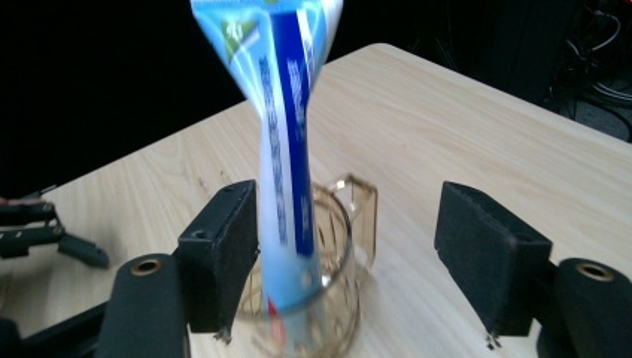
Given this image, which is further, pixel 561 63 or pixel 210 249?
pixel 561 63

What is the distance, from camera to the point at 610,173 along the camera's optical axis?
0.856 ft

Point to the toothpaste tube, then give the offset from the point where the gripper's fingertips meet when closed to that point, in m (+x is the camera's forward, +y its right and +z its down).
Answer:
[288,149], offset (0.022, -0.020, -0.021)

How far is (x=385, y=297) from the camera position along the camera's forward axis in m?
0.225

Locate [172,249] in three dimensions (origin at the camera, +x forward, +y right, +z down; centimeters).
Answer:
(28.7, -12.7, 6.2)

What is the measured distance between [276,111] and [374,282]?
0.156 m

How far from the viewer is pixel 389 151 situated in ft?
1.065

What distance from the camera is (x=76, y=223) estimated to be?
0.334m

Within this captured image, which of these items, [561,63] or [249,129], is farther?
[561,63]

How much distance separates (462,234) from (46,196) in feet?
1.495

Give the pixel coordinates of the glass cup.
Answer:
[328, 299]

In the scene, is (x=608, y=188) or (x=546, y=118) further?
(x=546, y=118)

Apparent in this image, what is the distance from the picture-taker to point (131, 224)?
31.8 cm

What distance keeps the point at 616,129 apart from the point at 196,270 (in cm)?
151.2

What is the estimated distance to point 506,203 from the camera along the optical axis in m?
0.259

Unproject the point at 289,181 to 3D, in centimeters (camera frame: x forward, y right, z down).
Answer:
(13.7, -1.0, 0.1)

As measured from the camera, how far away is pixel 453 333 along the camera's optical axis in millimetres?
202

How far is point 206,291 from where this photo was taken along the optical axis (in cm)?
7.1
